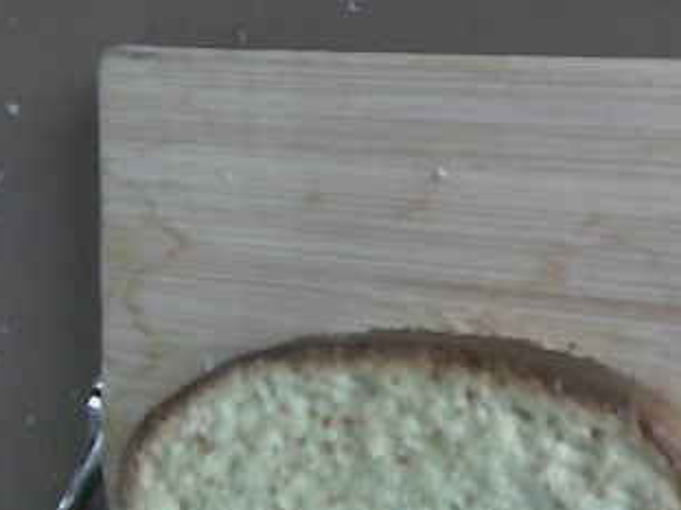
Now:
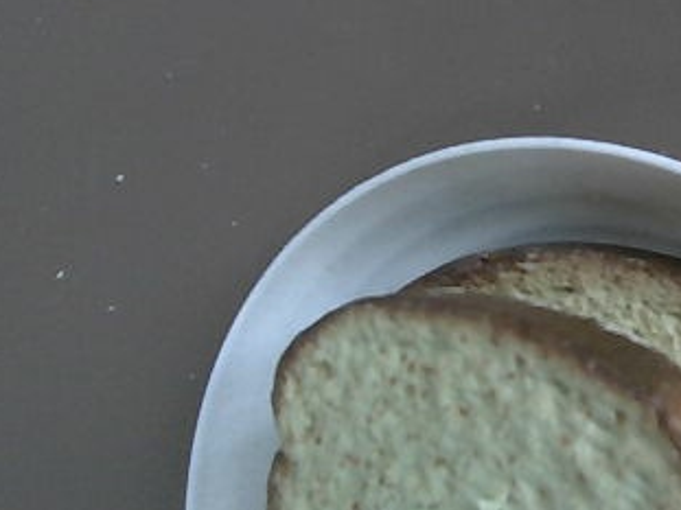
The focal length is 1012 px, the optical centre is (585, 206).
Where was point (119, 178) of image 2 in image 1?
out of view
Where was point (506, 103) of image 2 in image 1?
out of view
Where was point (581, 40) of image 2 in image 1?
out of view
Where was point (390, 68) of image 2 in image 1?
out of view
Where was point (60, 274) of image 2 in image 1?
out of view
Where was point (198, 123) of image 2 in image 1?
out of view
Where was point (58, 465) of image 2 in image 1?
out of view
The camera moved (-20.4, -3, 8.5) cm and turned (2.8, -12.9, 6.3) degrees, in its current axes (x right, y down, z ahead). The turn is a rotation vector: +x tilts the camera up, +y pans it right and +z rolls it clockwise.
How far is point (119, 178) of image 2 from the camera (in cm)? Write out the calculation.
Same point in image 1: out of view, so can't triangulate
Depth by eye ≈ 29.4 cm
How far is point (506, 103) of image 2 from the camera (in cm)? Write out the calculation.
Same point in image 1: out of view, so can't triangulate
Depth by eye ≈ 22.9 cm
